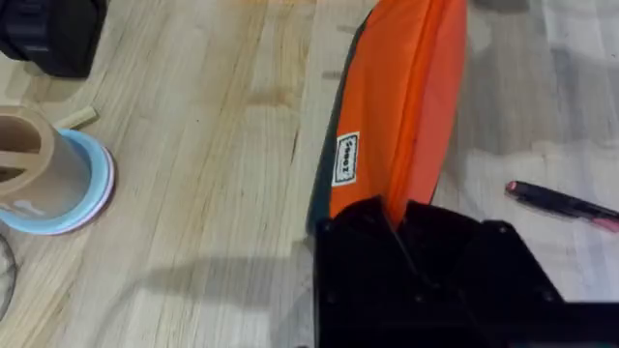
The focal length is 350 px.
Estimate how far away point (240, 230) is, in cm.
26.4
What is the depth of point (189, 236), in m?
0.261
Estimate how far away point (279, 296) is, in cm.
25.0
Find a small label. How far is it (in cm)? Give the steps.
Pixel: (344, 170)
Edges: (344, 183), (347, 133)
Span in pixels = sqrt((347 - 344)**2 + (183 - 133)**2) = 50 px
Real span ~ 3.2 cm
Distance from the camera = focal length * real span / span in pixels = 350 * 3.2 / 50 = 22.4 cm
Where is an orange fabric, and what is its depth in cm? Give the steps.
Pixel: (404, 69)
Edges: (343, 98), (453, 118)
Span in pixels = sqrt((453 - 343)**2 + (118 - 98)**2) = 112 px
Real span ~ 6.8 cm
Distance from the camera = focal length * real span / span in pixels = 350 * 6.8 / 112 = 21.2 cm
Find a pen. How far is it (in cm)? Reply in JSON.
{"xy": [536, 196], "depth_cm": 27.6}
